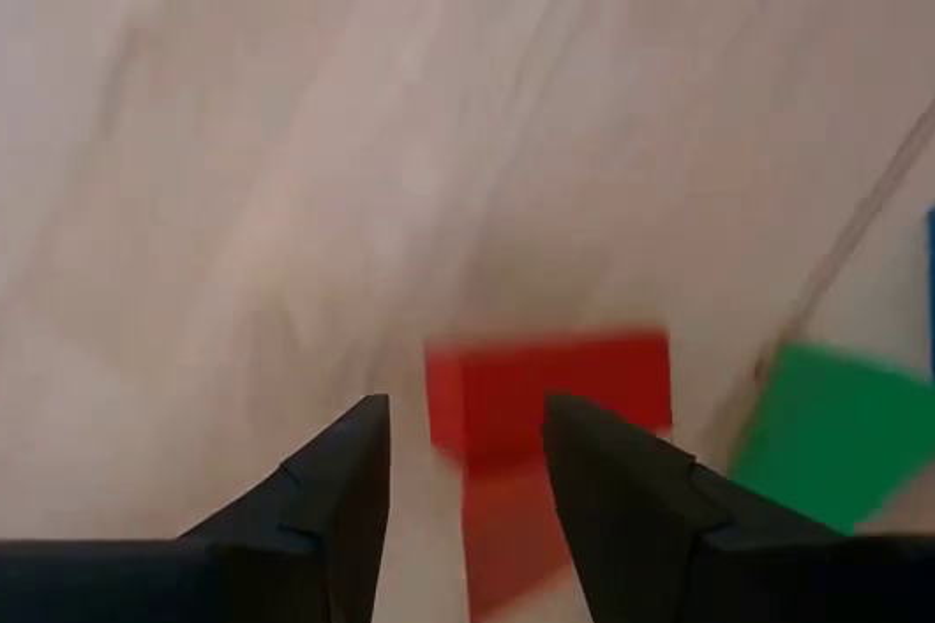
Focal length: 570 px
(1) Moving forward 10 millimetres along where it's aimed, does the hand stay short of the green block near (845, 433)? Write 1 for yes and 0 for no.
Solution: 1
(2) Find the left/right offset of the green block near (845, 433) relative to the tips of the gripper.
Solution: Right 9.4 centimetres
